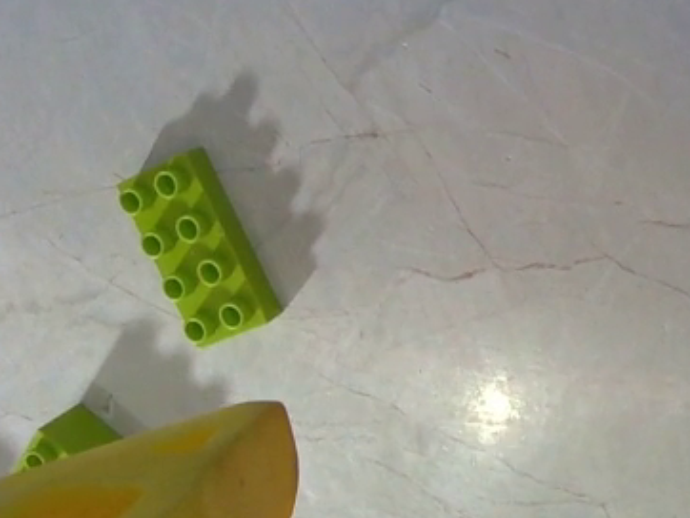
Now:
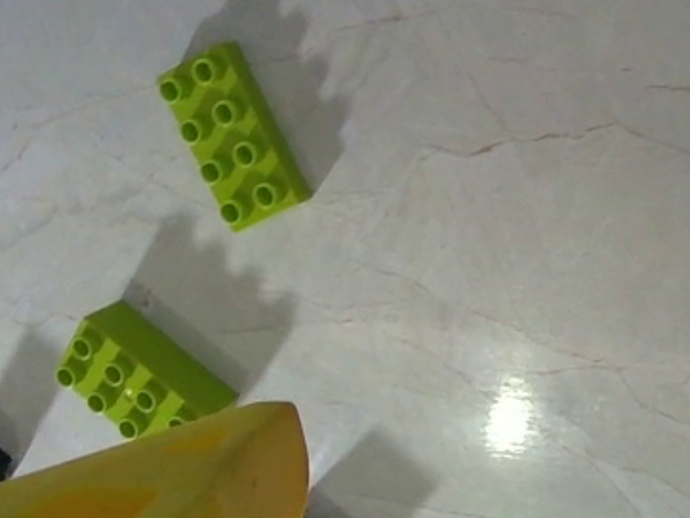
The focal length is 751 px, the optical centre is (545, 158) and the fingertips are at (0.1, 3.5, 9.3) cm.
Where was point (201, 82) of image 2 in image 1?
[163, 195]
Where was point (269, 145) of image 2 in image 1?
[237, 262]
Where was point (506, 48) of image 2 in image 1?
[489, 173]
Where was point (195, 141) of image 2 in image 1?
[157, 255]
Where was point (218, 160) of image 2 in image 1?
[181, 276]
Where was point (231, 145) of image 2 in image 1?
[196, 261]
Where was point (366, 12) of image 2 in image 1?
[342, 125]
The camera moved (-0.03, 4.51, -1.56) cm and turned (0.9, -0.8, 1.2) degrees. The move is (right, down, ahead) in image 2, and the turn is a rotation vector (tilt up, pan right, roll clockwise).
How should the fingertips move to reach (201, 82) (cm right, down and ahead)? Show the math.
Same point in image 1: (163, 195)
Lens distortion: small
With the camera's turn undone = (163, 195) rotated by (-0.9, 0.8, -1.2) degrees = (177, 214)
Shift in y = 214 - 82 = 132 px
Pixels from centre = 214 - 158 = 56 px
Depth = (focal length * move down - pixels from centre * move ahead) / shift = (751 * 4.51 - 56 * (-1.56)) / 132 = (3387.01 - (-87.36)) / 132 = 3474.37 / 132 = 26.3 cm
Right of the camera = (x - centre x) * depth / focal length = (201 - 545) * 26.3 / 751 = -12.0 cm
Down from the camera = (y - centre y) * depth / focal length = (82 - 158) * 26.3 / 751 = -2.7 cm
From the fingertips = (right, down, depth) - fingertips = (-12.0, -2.7, 26.3) - (0.1, 3.5, 9.3) = (-12.1, -6.2, 17.0) cm
Between the fingers? no
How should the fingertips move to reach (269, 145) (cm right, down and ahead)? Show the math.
Same point in image 1: (237, 262)
Lens distortion: small
With the camera's turn undone = (237, 262) rotated by (-0.9, 0.8, -1.2) degrees = (251, 280)
Shift in y = 280 - 145 = 135 px
Pixels from centre = 280 - 158 = 122 px
Depth = (focal length * move down - pixels from centre * move ahead) / shift = (751 * 4.51 - 122 * (-1.56)) / 135 = (3387.01 - (-190.32)) / 135 = 3577.33 / 135 = 26.5 cm
Right of the camera = (x - centre x) * depth / focal length = (269 - 545) * 26.5 / 751 = -9.7 cm
Down from the camera = (y - centre y) * depth / focal length = (145 - 158) * 26.5 / 751 = -0.5 cm
From the fingertips = (right, down, depth) - fingertips = (-9.7, -0.5, 26.5) - (0.1, 3.5, 9.3) = (-9.8, -4.0, 17.2) cm
Between the fingers? no
